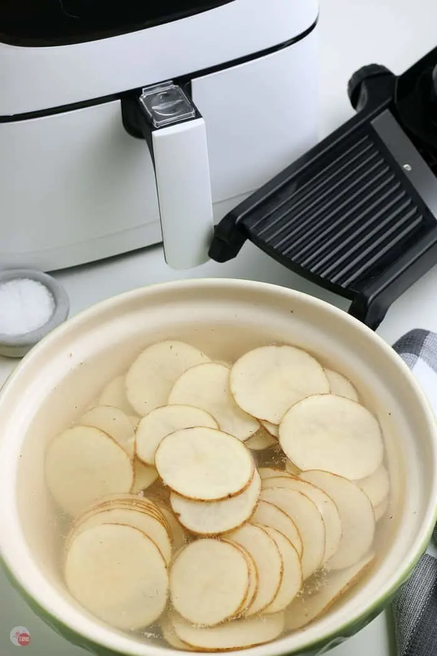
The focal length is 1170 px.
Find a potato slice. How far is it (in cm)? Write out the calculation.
Pixel: (230, 632)
Edges: (177, 636), (282, 628)
Size in the image = √((282 - 177)² + (636 - 628)²) = 105 px
Real size ≈ 5.6 cm
Depth = focal length × real size / size in the image = 1170 × 5.6 / 105 = 62.4 cm
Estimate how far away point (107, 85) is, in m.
0.767
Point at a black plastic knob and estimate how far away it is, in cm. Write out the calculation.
Pixel: (361, 79)
Edges: (348, 95), (379, 64)
Size in the image = √((379 - 348)² + (95 - 64)²) = 44 px
Real size ≈ 3.5 cm
Depth = focal length × real size / size in the image = 1170 × 3.5 / 44 = 93.1 cm
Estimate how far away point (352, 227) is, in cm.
83.4
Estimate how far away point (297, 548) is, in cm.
64.5
